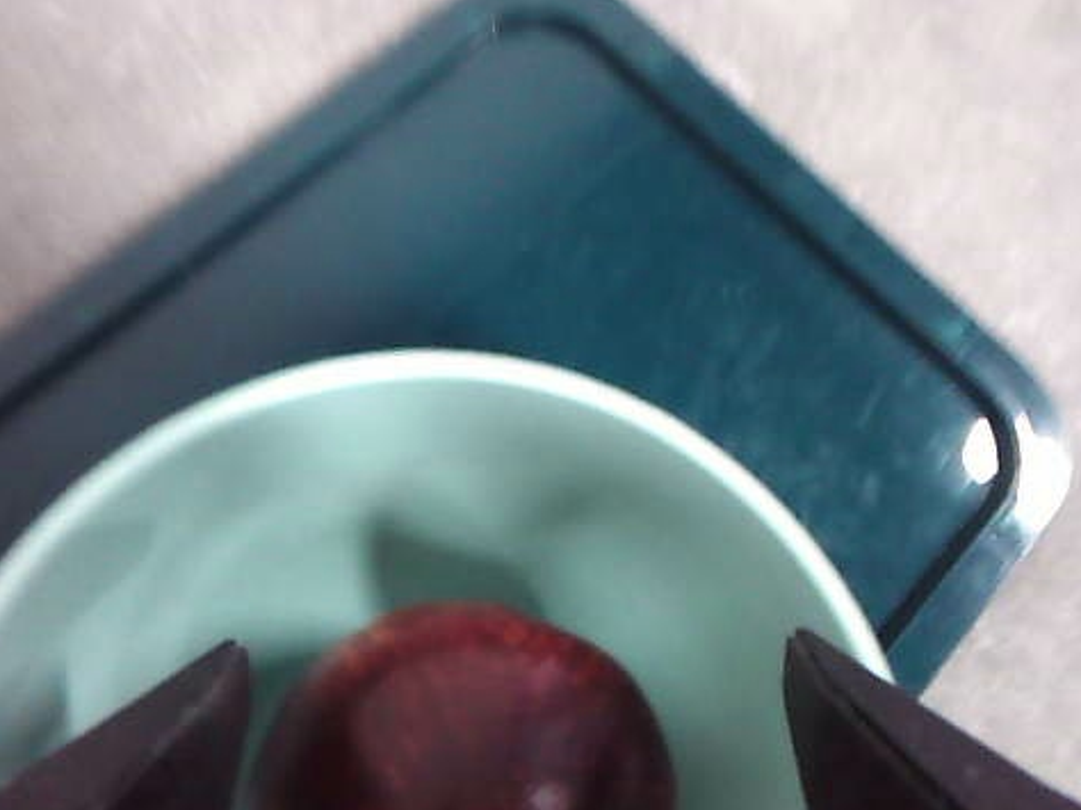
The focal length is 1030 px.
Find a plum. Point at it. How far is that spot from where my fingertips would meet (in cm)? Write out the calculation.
Where the fingertips would meet: pixel (529, 665), depth ≈ 12.3 cm
Plum: pixel (470, 792), depth ≈ 11.7 cm
Ahead = object depth − fingertip depth = 11.7 − 12.3 = -0.6 cm
Right of the fingertips ≈ -0.7 cm
Down from the fingertips ≈ 1.3 cm
Distance = √(ahead² + right² + down²) = √((-0.6)² + (-0.7)² + 1.3²) = 1.6 cm
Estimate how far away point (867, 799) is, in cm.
9.9
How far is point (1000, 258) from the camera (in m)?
0.233
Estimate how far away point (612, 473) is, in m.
0.150
